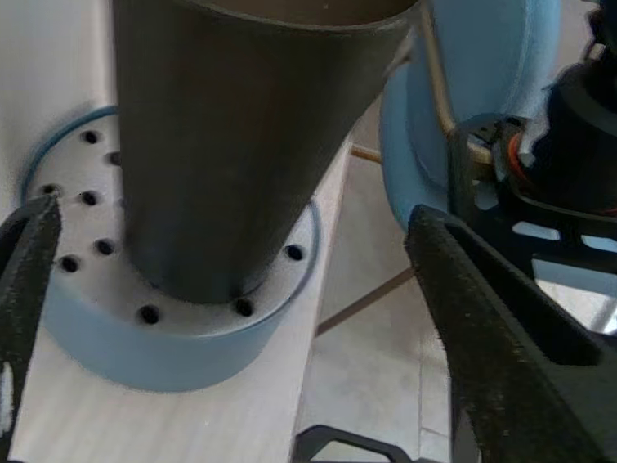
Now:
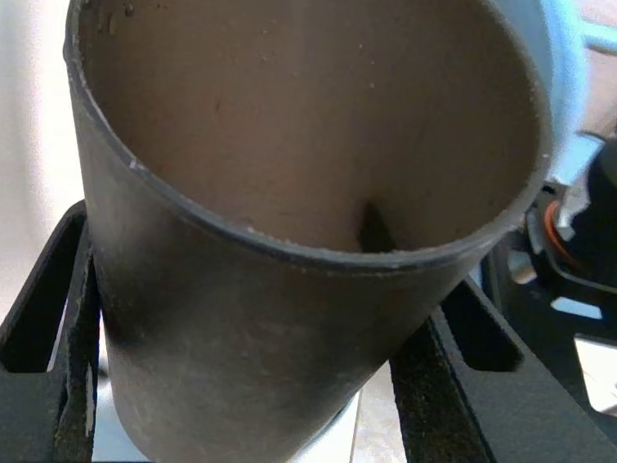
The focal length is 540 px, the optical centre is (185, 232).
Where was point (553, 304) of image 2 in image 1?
[514, 228]
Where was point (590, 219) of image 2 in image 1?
[549, 143]
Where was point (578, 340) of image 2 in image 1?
[535, 261]
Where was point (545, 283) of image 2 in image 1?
[507, 209]
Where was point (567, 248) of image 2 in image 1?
[528, 173]
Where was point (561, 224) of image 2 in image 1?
[523, 151]
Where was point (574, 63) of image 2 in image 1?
[546, 1]
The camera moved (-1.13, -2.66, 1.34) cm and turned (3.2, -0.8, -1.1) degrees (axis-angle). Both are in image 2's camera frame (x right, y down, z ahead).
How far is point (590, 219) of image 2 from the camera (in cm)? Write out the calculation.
Same point in image 1: (549, 143)
Lens distortion: small
Corrected for the turn = (549, 143) rotated by (-3.2, 0.8, 1.1) degrees = (559, 180)
Shift in y = 180 - 219 = -39 px
Pixels from centre = 180 - 232 = -52 px
Depth = (focal length * move down - pixels from centre * move ahead) / shift = (540 * (-2.66) - (-52) * 1.34) / (-39) = (-1436.4 - (-69.68)) / (-39) = -1366.72 / (-39) = 35.0 cm
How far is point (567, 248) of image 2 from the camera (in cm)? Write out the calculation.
Same point in image 1: (528, 173)
Lens distortion: small
Corrected for the turn = (528, 173) rotated by (-3.2, 0.8, 1.1) degrees = (538, 210)
Shift in y = 210 - 248 = -38 px
Pixels from centre = 210 - 232 = -22 px
Depth = (focal length * move down - pixels from centre * move ahead) / shift = (540 * (-2.66) - (-22) * 1.34) / (-38) = (-1436.4 - (-29.48)) / (-38) = -1406.92 / (-38) = 37.0 cm
